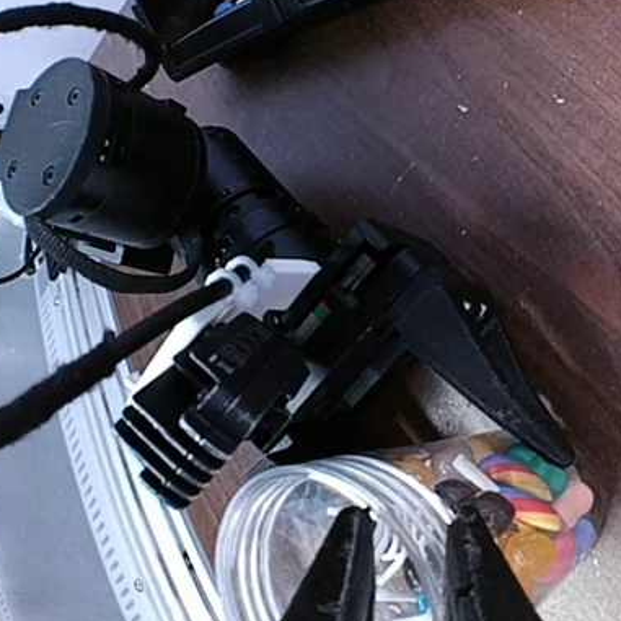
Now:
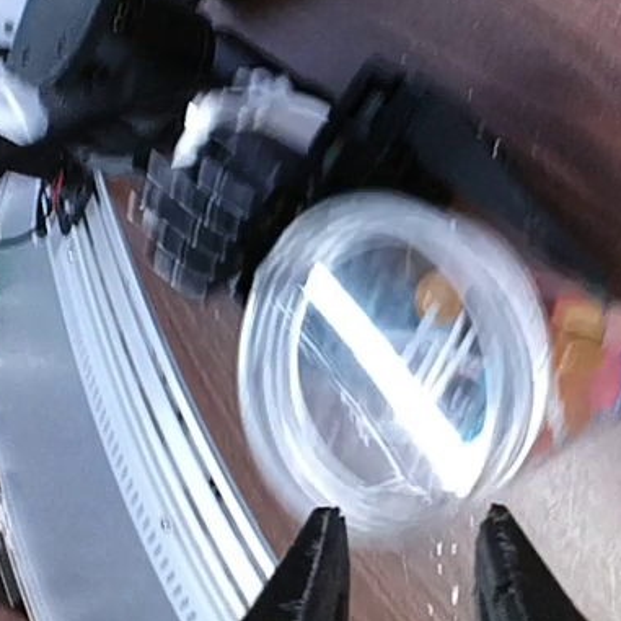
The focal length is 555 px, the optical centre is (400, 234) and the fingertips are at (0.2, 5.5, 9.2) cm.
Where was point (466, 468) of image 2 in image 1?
out of view
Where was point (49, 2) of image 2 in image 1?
[37, 111]
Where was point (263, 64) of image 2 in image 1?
[257, 180]
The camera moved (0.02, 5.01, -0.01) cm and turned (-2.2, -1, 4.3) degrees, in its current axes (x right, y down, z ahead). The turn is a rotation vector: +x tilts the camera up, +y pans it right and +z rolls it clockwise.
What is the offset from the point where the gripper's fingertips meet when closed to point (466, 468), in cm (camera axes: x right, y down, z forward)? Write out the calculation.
Same point in image 1: out of view, so can't triangulate
Depth ≈ 9.0 cm
Right of the camera ≈ 1.2 cm
Down from the camera ≈ 4.1 cm
From the fingertips = (right, down, depth) - fingertips = (1.2, 4.1, 9.0) - (0.2, 5.5, 9.2) = (1.0, -1.4, -0.2) cm
Is that point where the fingertips would close? maybe
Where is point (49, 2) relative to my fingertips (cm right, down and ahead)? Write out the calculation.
Same point in image 1: (37, 111)
Lens distortion: too large to triangulate
Depth ≈ 16.2 cm
Right of the camera ≈ -12.8 cm
Down from the camera ≈ -8.5 cm
From the fingertips = (right, down, depth) - fingertips = (-12.8, -8.5, 16.2) - (0.2, 5.5, 9.2) = (-13.0, -14.0, 7.0) cm
Is that point where the fingertips would close? no
